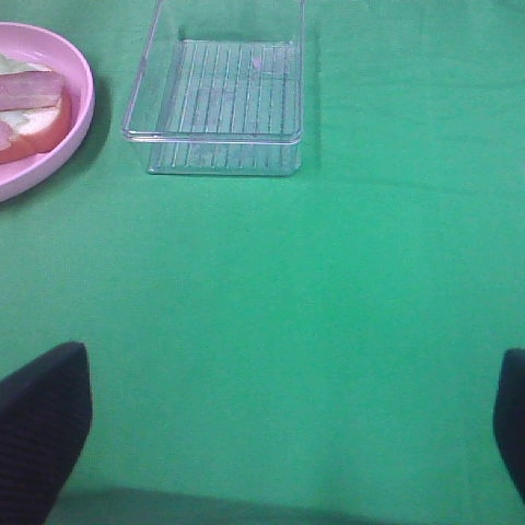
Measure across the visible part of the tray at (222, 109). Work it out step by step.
Physical size ≈ 14.4 cm
Opposite edges: (134, 85), (302, 88)
Apparent size = sqrt((302 - 134)^2 + (88 - 85)^2) = 168 px
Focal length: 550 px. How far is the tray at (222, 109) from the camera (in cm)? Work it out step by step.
Distance from the camera = focal length * physical size / apparent size = 550 * 14.4 / 168 = 47.1 cm
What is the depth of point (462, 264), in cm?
38.3
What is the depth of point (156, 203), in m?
0.412
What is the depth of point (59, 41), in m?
0.471
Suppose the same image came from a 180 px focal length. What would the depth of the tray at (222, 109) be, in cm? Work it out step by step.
Distance from the camera = focal length * physical size / apparent size = 180 * 14.4 / 168 = 15.4 cm
